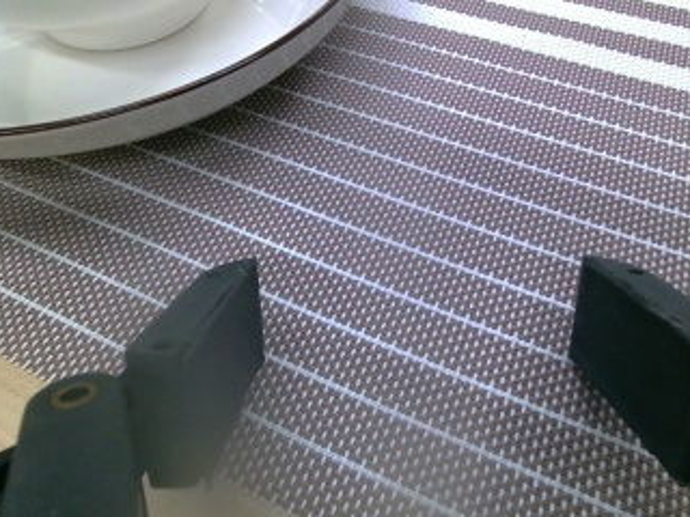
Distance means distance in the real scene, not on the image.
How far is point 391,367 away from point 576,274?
0.169 ft

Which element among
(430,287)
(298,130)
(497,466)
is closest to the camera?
(497,466)

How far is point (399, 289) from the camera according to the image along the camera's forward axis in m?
0.113

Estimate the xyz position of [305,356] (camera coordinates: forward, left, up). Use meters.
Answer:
(0.107, 0.009, -0.022)

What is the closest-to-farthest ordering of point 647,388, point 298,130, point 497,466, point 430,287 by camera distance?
point 647,388
point 497,466
point 430,287
point 298,130

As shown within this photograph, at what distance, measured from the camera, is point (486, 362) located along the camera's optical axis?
0.103 metres

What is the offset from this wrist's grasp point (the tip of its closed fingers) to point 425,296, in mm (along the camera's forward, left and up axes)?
(0, -3, -3)

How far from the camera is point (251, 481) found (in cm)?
9.5

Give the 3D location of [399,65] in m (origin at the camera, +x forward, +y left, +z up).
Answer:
(0.154, -0.018, 0.064)

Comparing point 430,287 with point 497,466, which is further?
point 430,287

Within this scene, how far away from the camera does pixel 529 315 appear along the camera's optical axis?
0.107m

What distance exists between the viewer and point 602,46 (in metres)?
0.153

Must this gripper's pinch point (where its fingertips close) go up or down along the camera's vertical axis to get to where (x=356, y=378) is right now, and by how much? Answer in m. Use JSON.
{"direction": "down", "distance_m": 0.020}

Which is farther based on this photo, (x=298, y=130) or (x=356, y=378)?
(x=298, y=130)

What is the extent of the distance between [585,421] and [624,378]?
0.086 ft

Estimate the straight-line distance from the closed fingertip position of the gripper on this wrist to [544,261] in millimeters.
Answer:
34

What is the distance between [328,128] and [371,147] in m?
0.015

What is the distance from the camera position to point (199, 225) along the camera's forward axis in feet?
0.415

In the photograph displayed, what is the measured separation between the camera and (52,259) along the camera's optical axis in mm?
124

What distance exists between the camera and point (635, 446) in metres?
0.092

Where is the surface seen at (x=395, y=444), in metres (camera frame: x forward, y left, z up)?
(0.096, -0.011, -0.038)

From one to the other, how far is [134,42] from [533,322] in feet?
0.473

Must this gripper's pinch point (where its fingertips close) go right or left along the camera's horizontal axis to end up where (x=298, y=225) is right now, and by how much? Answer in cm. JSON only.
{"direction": "left", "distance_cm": 2.8}

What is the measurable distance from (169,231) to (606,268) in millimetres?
104

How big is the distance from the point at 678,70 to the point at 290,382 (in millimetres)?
156

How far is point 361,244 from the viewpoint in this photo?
120 millimetres

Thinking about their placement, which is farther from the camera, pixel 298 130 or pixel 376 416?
pixel 298 130
